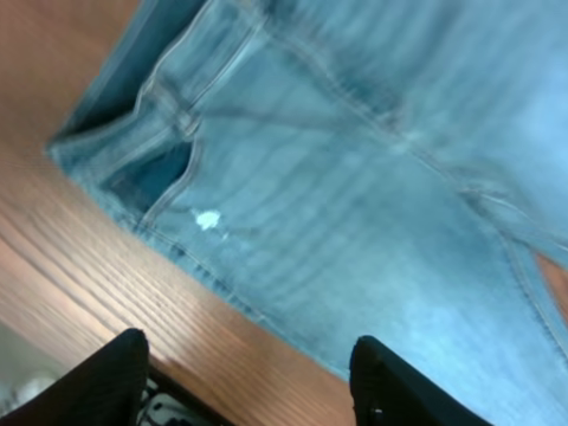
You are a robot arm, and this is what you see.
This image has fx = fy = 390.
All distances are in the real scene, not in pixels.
What is the direct line distance between point column 101, row 97 and point column 97, row 336?

229 mm

What is the direct line distance between point column 168, row 199 and point column 336, row 207?

153 mm

What is the direct line distance between point column 443, row 43 and point column 160, row 36?

234 mm

Where along the depth axis is point column 472, row 109, counting from the camera?

354 mm

Estimate the distance from the camera to point column 160, row 36.

298 mm

Tell me how far into the scene point column 168, row 199 sits, measured from the camera.

337 mm

What is the depth value of point column 101, row 97?

303 mm

How far is point column 443, row 43 from me, looking through this camera?

333 mm

